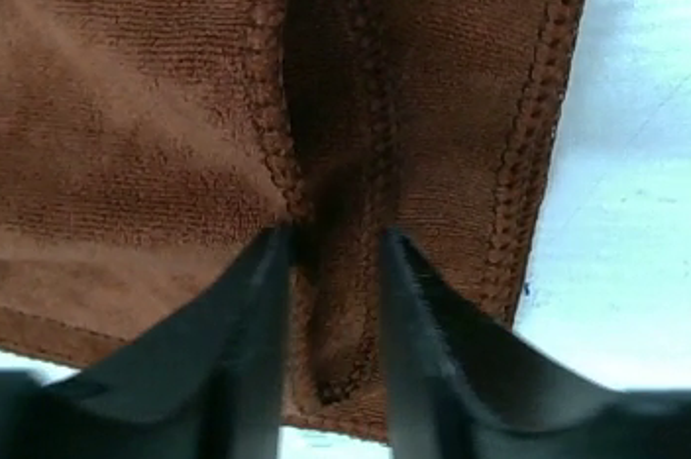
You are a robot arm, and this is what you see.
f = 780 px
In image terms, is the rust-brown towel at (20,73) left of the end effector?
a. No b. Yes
b

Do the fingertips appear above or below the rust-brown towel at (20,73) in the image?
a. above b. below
b

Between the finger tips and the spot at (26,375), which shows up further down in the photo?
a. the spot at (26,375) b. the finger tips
a

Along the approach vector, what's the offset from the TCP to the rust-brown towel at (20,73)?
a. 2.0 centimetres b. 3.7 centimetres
b

